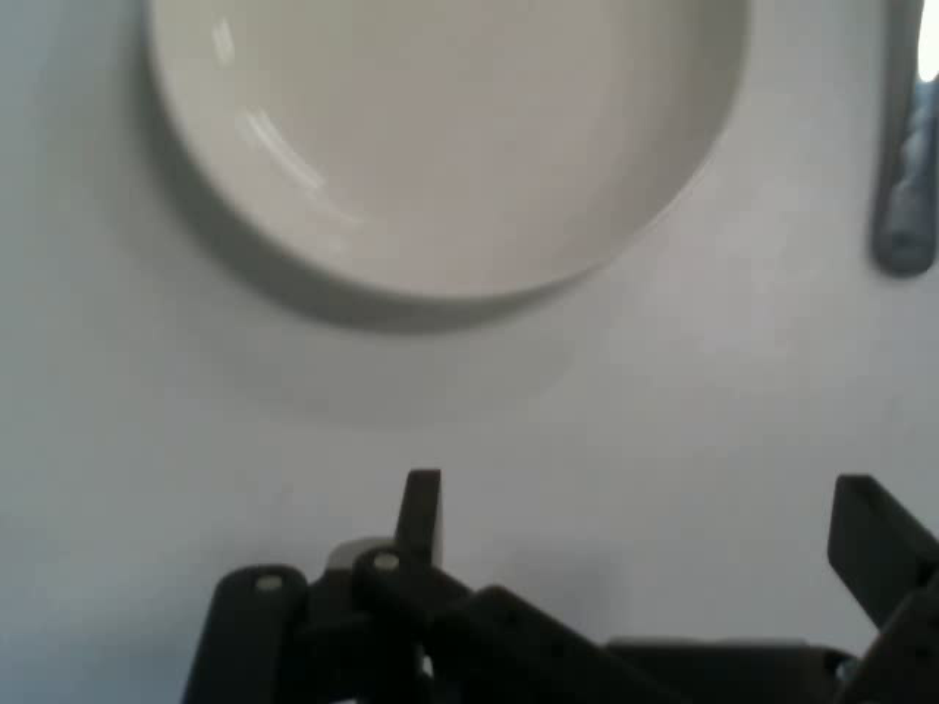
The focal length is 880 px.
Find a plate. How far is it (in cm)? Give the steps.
Location: (440, 132)
Opposite edges: (167, 164), (699, 164)
Span in pixels = 699 - 167 = 532 px
Physical span ~ 16.6 cm
Depth = focal length * physical span / span in pixels = 880 * 16.6 / 532 = 27.5 cm
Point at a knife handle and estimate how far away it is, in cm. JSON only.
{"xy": [908, 162], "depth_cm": 29.8}
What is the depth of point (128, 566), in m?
0.271
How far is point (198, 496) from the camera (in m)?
0.275
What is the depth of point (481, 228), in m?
0.277
